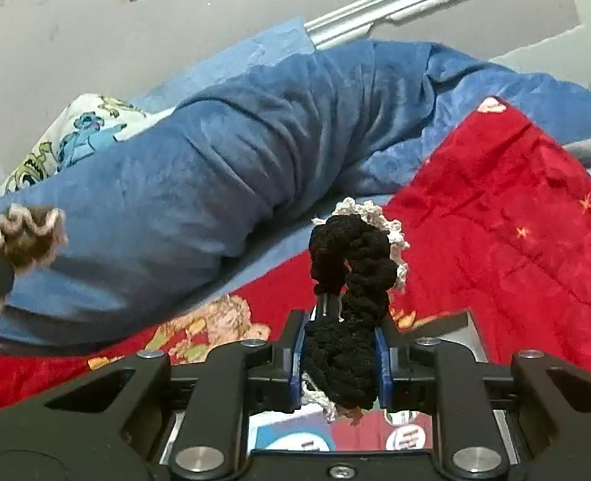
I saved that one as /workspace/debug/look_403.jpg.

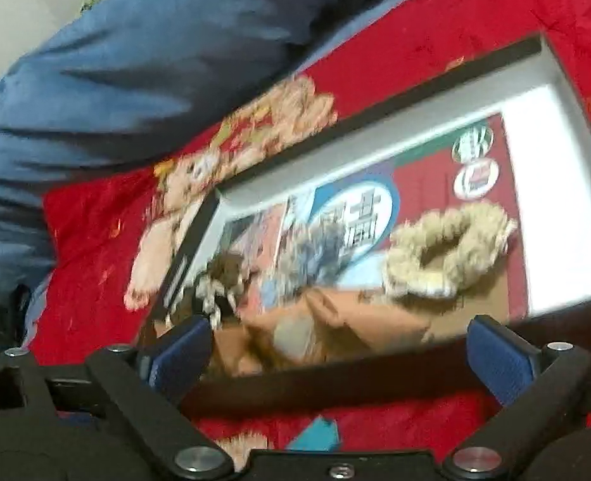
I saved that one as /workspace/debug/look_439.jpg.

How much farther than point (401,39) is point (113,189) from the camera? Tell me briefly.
The extra depth of point (113,189) over point (401,39) is 20.0 centimeters.
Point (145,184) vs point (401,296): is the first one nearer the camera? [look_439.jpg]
no
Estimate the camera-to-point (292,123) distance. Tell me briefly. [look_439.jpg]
The distance between the lens and point (292,123) is 53.0 centimeters.
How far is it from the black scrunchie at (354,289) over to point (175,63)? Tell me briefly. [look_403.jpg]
Going straight from the black scrunchie at (354,289) to point (175,63) covers 123.4 centimeters.
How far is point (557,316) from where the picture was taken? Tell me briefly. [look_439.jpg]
From where the picture was taken, point (557,316) is about 14.1 centimeters away.
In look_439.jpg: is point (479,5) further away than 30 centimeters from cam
yes
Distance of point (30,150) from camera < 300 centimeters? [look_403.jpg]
yes
